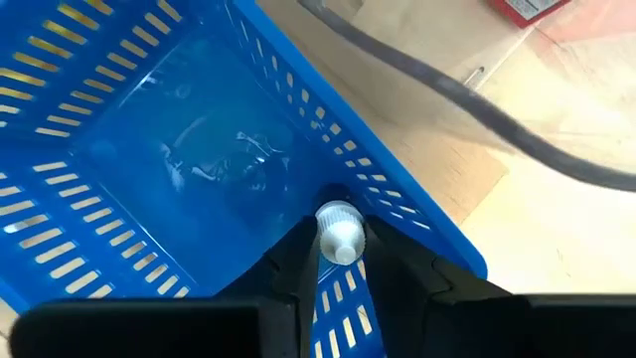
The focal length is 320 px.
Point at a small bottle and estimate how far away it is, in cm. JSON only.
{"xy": [341, 232], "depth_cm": 9.9}
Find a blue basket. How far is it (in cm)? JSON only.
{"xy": [180, 130], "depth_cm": 14.3}
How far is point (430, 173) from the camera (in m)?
0.14
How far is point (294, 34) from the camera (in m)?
0.14
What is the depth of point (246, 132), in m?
0.14
